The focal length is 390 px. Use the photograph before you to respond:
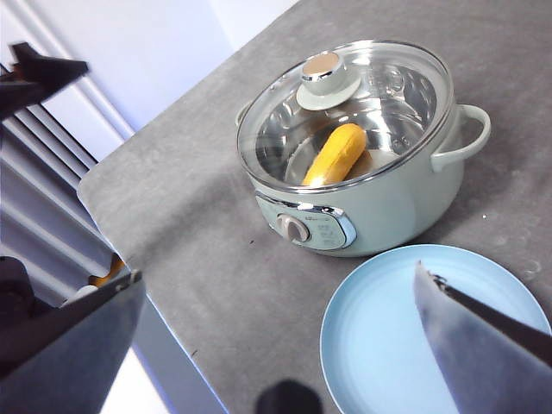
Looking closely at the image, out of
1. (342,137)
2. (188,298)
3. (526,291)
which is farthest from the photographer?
(188,298)

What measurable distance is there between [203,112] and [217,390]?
0.570 meters

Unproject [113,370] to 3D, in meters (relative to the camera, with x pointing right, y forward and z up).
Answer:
(-0.047, 0.109, -0.046)

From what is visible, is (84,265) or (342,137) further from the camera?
(84,265)

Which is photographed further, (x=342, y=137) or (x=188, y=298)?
(x=188, y=298)

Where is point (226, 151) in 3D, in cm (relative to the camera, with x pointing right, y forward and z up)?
(-10.2, 70.1, 9.8)

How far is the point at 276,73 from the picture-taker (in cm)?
81.2

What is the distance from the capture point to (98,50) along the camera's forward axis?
1285 mm

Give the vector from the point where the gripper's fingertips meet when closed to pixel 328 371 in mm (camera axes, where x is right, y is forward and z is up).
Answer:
(43, 240, -133)

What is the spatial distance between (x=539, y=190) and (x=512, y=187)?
0.026m

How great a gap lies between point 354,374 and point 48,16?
132.0 centimetres

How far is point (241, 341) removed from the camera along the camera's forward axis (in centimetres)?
45.0

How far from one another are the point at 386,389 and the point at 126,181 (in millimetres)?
604

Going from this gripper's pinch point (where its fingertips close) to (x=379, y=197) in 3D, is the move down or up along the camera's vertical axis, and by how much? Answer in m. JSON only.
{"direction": "up", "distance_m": 0.033}

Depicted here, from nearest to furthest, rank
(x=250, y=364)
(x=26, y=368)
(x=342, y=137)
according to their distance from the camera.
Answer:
(x=26, y=368)
(x=250, y=364)
(x=342, y=137)

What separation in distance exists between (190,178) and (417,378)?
483 millimetres

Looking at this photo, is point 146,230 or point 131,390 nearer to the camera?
point 131,390

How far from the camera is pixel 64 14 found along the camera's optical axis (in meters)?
1.180

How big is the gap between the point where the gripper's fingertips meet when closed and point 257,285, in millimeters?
367

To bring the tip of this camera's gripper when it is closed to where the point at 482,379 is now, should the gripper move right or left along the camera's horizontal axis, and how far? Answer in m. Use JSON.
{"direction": "right", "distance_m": 0.050}

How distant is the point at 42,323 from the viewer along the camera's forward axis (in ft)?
0.296

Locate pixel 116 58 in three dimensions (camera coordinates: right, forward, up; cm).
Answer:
(-56.5, 132.4, 50.0)

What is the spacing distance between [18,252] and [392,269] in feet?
5.075

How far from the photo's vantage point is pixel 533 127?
0.487m

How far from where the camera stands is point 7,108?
35.0 centimetres

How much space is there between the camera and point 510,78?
553 millimetres

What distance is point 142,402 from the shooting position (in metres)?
0.461
